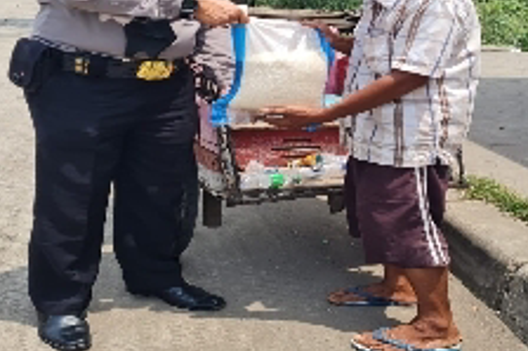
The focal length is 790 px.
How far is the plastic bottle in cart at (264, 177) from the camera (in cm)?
329.7
